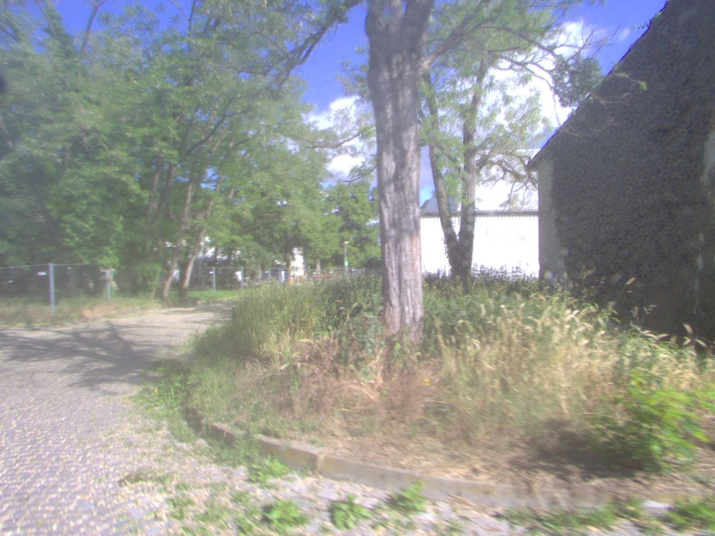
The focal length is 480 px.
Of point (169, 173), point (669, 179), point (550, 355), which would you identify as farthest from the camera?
point (169, 173)

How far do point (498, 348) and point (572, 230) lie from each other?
8861mm

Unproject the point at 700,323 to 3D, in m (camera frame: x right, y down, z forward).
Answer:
(5.27, 0.81, 7.34)

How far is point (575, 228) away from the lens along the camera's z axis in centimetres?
1141

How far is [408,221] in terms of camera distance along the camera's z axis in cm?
510

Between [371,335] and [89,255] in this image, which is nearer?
[371,335]

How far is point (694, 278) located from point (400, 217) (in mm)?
5357

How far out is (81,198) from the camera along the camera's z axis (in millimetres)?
20295

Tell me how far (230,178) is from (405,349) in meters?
17.8

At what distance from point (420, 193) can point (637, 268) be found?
19.3 ft

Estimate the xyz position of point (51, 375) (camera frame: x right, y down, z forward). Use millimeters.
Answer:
(-4859, 1637, 7530)

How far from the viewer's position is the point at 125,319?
17149 millimetres

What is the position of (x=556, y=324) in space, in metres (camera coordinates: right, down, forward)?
(1.95, 0.53, 4.68)

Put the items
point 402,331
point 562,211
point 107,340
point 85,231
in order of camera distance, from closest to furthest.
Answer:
point 402,331
point 107,340
point 562,211
point 85,231

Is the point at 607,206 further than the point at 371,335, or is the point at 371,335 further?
the point at 607,206

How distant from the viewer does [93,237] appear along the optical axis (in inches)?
778

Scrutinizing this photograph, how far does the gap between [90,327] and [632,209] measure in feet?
47.3

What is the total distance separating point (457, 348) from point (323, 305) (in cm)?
346

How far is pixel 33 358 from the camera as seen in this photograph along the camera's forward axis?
903 cm

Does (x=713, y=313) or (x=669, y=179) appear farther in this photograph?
(x=669, y=179)

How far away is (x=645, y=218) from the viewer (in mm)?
8418

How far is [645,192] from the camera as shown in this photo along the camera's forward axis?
28.5 feet

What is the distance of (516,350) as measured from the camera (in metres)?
4.43
